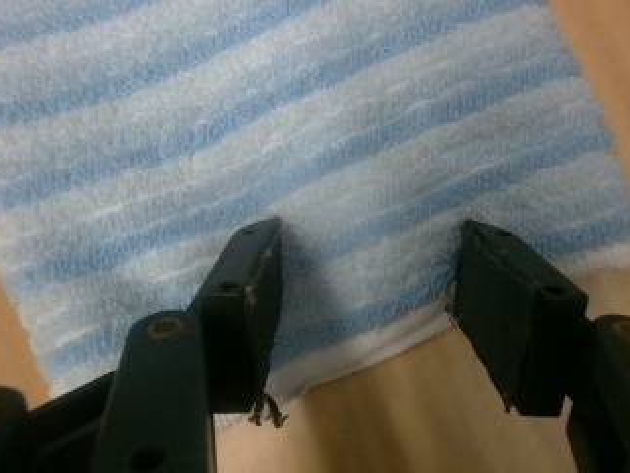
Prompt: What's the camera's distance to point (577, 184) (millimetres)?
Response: 103

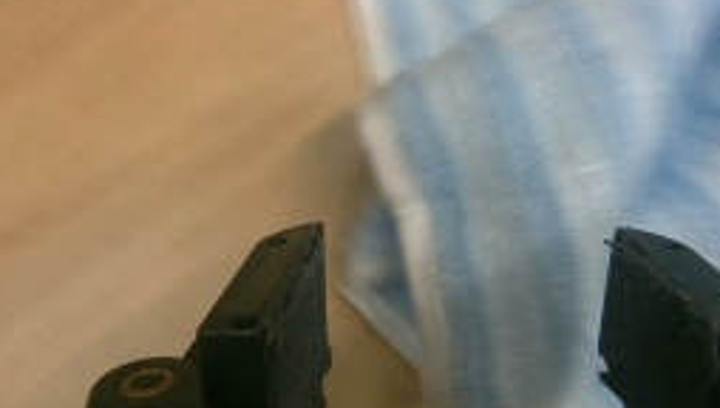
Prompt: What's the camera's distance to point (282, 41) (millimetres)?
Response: 185

